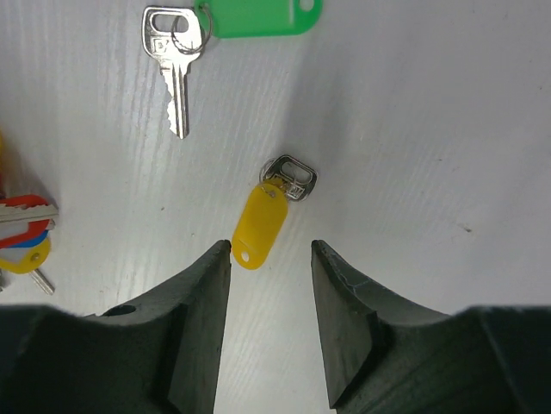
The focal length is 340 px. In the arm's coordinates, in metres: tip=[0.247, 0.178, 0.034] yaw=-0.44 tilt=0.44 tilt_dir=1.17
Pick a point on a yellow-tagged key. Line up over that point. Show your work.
Yellow-tagged key: at (264, 213)
Going straight down, the gripper lands at: (272, 229)
Offset right in the picture: about -0.004 m
Offset up in the picture: about 0.008 m
Picture right, in the arm's axes = (cos(yaw), sin(yaw)) = (cos(-0.44), sin(-0.44)) = (0.905, -0.426)
Picture up, in the arm's axes = (-sin(yaw), cos(yaw)) = (0.426, 0.905)
Move = offset right * picture right + offset up * picture up = -0.004 * (0.905, -0.426) + 0.008 * (0.426, 0.905) = (0.000, 0.009) m
Target = tip + move = (0.247, 0.178) + (0.000, 0.009) = (0.247, 0.187) m
Length of the move = sqrt(0.000^2 + 0.009^2) = 0.009 m
Lined up already (within 0.02 m)? 0.009 < 0.02, so yes
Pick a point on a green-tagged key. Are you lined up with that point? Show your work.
Green-tagged key: at (236, 17)
Going straight down, the gripper lands at: (272, 229)
Offset right in the picture: about -0.014 m
Offset up in the picture: about 0.090 m
Picture right, in the arm's axes = (cos(yaw), sin(yaw)) = (cos(-0.44), sin(-0.44)) = (0.905, -0.426)
Picture up, in the arm's axes = (-sin(yaw), cos(yaw)) = (0.426, 0.905)
Move = offset right * picture right + offset up * picture up = -0.014 * (0.905, -0.426) + 0.090 * (0.426, 0.905) = (0.026, 0.087) m
Target = tip + move = (0.247, 0.178) + (0.026, 0.087) = (0.273, 0.265) m
Length of the move = sqrt(0.026^2 + 0.087^2) = 0.091 m
Lined up (within 0.02 m)? 0.091 >= 0.02, so no
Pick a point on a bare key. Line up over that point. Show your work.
Bare key: at (175, 52)
Going straight down, the gripper lands at: (272, 229)
Offset right in the picture: about -0.040 m
Offset up in the picture: about 0.077 m
Picture right, in the arm's axes = (cos(yaw), sin(yaw)) = (cos(-0.44), sin(-0.44)) = (0.905, -0.426)
Picture up, in the arm's axes = (-sin(yaw), cos(yaw)) = (0.426, 0.905)
Move = offset right * picture right + offset up * picture up = -0.040 * (0.905, -0.426) + 0.077 * (0.426, 0.905) = (-0.003, 0.087) m
Target = tip + move = (0.247, 0.178) + (-0.003, 0.087) = (0.244, 0.265) m
Length of the move = sqrt((-0.003)^2 + 0.087^2) = 0.087 m
Lined up already (within 0.02 m)? 0.087 >= 0.02, so no
